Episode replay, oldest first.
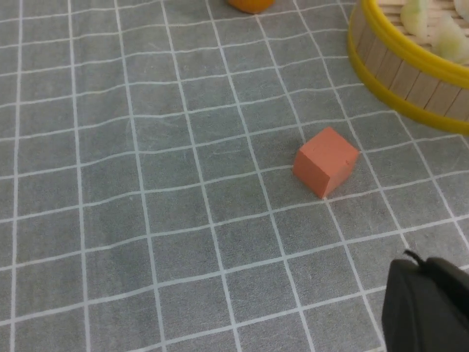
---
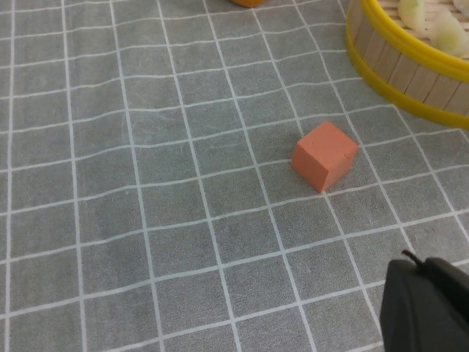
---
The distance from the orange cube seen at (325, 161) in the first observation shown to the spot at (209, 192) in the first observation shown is 9.5 cm.
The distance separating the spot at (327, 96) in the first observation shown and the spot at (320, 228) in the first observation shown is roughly 14.0 cm.
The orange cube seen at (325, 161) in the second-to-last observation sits 33.5 cm from the camera.
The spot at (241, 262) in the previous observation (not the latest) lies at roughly 32.3 cm from the camera.
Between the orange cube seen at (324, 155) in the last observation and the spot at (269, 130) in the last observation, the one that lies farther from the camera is the spot at (269, 130) in the last observation.
